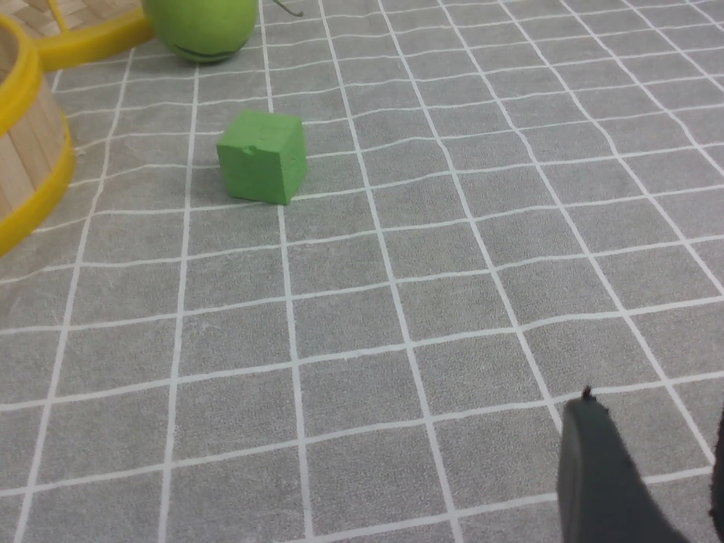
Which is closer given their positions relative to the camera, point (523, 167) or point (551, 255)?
point (551, 255)

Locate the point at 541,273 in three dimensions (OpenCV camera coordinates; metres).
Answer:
(0.084, 0.001, 0.316)

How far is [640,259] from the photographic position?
1.046 feet

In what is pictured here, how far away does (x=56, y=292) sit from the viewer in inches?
12.85

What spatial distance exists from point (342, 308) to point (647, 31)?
0.34 meters

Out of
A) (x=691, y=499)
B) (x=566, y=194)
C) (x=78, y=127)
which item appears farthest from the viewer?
(x=78, y=127)

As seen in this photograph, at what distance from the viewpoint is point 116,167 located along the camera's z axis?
1.316ft

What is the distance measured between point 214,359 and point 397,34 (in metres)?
0.32

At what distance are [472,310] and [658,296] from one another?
82 mm

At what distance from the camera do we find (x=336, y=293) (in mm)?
314

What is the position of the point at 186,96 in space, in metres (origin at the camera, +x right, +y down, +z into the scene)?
(-0.116, -0.116, 0.461)

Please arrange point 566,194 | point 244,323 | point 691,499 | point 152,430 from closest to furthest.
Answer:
point 691,499 → point 152,430 → point 244,323 → point 566,194

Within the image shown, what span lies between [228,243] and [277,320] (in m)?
0.06

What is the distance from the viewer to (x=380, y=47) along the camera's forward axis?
0.50 m

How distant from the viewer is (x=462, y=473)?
0.24 meters

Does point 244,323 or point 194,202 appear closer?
point 244,323

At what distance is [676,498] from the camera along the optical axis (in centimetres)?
23.1

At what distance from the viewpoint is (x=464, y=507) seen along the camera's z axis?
0.765 feet

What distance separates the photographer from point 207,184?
0.39 meters

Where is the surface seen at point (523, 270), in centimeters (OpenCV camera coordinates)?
(7.5, -0.1, 31.9)

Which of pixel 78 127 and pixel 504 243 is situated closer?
pixel 504 243

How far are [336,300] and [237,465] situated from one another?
9.0 cm

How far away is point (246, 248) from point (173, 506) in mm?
137
